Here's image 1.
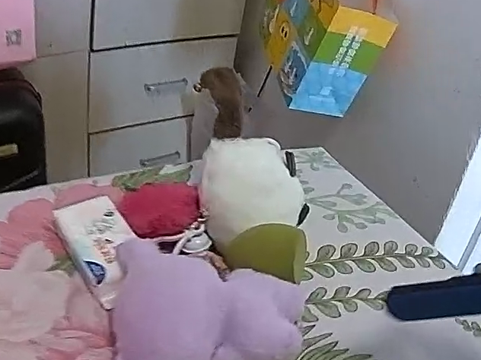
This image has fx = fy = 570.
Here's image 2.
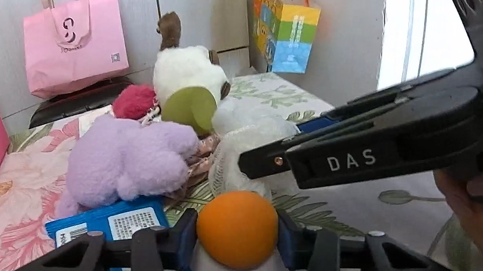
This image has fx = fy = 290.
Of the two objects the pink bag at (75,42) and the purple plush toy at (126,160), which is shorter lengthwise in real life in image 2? the purple plush toy
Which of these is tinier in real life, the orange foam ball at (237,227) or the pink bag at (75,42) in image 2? the orange foam ball
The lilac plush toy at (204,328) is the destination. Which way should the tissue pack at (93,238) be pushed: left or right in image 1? right
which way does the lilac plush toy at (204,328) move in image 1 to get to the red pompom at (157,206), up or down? up
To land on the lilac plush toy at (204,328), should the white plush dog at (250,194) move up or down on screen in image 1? down
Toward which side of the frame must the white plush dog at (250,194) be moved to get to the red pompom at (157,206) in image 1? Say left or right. left
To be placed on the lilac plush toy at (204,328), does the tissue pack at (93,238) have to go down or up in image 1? down
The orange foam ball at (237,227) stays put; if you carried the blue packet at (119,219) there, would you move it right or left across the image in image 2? right
